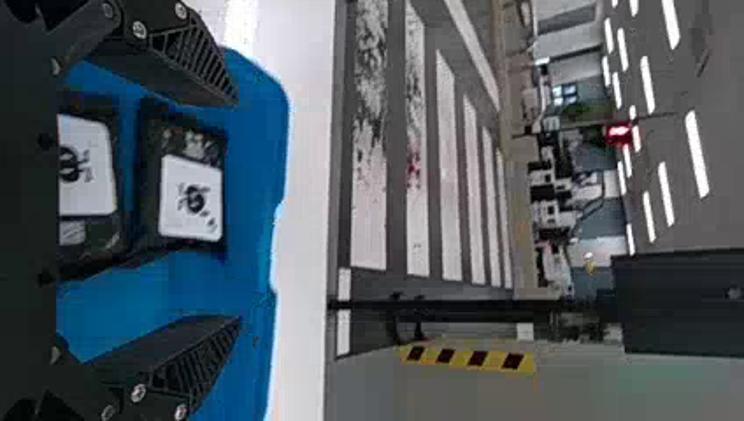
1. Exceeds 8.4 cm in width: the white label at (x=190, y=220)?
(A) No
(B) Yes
(A) No
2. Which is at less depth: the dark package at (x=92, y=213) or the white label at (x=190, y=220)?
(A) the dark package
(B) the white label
(A) the dark package
